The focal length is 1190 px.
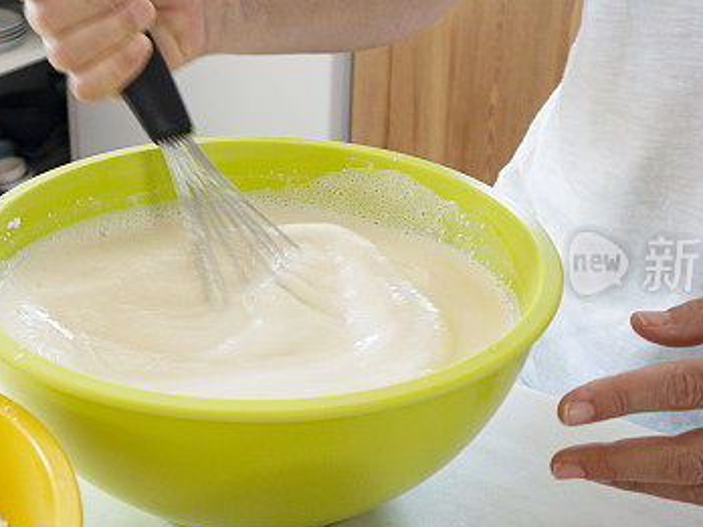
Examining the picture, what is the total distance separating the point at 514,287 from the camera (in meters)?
0.69

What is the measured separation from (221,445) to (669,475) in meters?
0.21

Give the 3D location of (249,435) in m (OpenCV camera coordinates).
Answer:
(-0.04, 0.07, 0.51)

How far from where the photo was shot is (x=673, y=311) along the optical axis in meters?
0.60

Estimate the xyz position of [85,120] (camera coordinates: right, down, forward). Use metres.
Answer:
(-0.59, -0.32, 2.57)

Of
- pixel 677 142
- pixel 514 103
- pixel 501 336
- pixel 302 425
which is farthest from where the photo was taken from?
pixel 514 103

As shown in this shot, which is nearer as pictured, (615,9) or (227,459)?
(227,459)

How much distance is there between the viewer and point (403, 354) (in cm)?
62

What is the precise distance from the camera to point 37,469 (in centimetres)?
52

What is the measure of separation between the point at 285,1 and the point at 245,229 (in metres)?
0.26

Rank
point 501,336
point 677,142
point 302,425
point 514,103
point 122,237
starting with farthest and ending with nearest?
point 514,103 → point 677,142 → point 122,237 → point 501,336 → point 302,425

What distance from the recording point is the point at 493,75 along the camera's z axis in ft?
6.47

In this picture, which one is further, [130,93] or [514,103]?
[514,103]

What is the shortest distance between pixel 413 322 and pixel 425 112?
1449 mm

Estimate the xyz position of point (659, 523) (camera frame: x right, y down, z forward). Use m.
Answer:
(0.16, 0.14, 0.65)

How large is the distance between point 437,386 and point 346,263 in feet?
0.67

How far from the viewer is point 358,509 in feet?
1.92

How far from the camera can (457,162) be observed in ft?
6.84

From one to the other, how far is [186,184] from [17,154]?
6.66 ft

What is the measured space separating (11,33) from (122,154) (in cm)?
171

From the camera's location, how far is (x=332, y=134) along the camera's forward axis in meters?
2.18

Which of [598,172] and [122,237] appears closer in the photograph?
[122,237]

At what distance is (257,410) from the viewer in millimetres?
499
